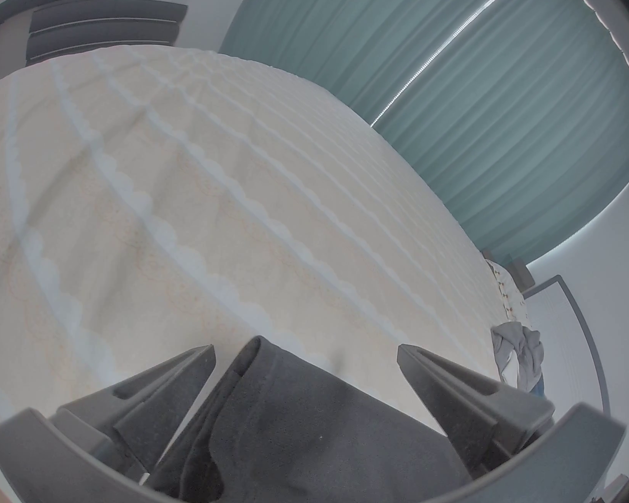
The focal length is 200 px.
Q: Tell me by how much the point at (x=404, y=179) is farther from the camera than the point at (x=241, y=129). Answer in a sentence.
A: The point at (x=404, y=179) is farther by 0.416 m.
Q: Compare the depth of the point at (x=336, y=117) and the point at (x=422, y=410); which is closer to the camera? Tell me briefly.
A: The point at (x=422, y=410), it seems.
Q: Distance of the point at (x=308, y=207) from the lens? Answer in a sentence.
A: It's roughly 0.223 m from the lens.
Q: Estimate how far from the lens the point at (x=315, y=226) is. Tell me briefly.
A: Somewhere near 0.212 m.
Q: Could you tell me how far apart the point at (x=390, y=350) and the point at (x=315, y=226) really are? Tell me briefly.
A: Best guess: 0.150 m.
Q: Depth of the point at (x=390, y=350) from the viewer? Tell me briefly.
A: Approximately 0.180 m.
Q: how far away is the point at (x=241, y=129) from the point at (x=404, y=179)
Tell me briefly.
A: 0.595 m or so.
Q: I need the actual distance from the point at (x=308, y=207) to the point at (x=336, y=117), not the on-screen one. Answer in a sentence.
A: That's roughly 0.538 m.
